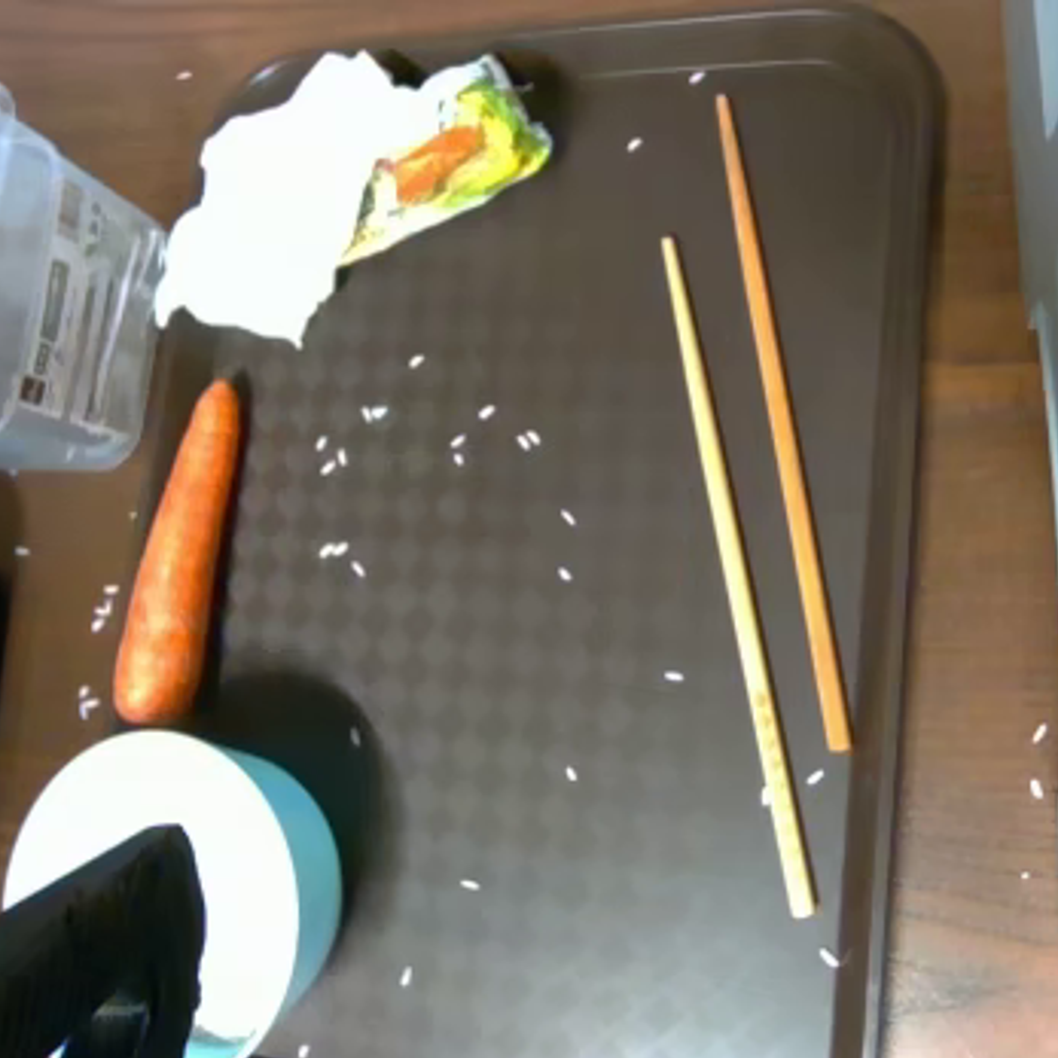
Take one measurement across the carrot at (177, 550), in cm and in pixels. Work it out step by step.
Physical span ≈ 2.6 cm
Endpoints: (147, 545), (218, 559)
Span in pixels = √((218 − 147)² + (559 − 545)²) = 72 px
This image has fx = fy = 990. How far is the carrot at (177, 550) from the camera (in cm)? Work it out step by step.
Depth = focal length × physical span / span in pixels = 990 × 2.6 / 72 = 35.8 cm
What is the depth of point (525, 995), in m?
0.338
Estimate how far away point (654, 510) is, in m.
0.352
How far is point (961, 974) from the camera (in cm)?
30.7
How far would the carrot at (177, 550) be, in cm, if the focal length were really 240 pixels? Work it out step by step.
Depth = focal length × physical span / span in pixels = 240 × 2.6 / 72 = 8.7 cm
